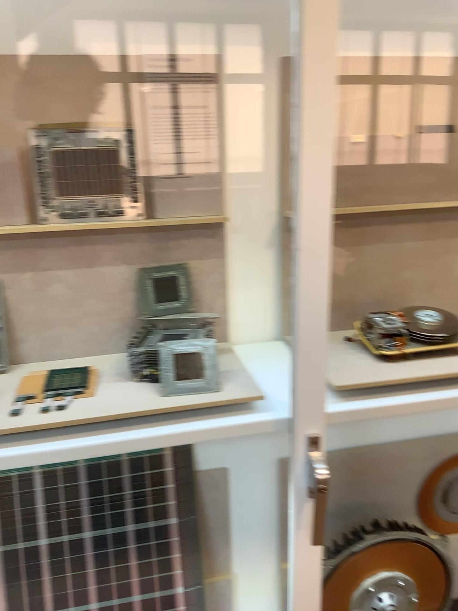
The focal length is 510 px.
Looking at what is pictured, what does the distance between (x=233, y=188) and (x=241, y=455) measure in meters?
0.68

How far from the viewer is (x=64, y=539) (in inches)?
46.7

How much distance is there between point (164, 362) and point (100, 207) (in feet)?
0.99

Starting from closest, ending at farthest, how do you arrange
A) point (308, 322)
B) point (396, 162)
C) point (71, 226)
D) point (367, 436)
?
point (308, 322)
point (71, 226)
point (396, 162)
point (367, 436)

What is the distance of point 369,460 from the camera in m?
1.39

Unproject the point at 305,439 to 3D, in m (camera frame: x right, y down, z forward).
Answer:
(0.13, 0.23, 0.85)

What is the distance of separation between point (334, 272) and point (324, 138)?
0.49 metres

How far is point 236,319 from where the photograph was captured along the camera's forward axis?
121 cm

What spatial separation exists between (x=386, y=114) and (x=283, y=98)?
9.5 inches

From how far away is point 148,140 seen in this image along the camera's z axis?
103cm

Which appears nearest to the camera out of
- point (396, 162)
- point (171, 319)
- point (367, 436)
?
point (171, 319)

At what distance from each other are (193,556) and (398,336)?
2.49ft

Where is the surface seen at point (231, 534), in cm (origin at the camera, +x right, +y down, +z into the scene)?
(1, 64, 137)

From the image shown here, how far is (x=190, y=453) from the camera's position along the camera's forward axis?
50.0 inches

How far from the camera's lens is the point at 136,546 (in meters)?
1.22

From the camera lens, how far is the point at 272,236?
1.16 meters

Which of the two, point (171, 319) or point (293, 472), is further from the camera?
point (171, 319)

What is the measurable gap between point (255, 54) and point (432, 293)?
694 millimetres

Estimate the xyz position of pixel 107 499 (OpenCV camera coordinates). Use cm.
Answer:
(-29, 47, 121)

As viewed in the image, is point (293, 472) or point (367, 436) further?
point (367, 436)

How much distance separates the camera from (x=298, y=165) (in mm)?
724

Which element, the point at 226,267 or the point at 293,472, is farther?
the point at 226,267

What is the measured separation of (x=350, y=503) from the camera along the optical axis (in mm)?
1415
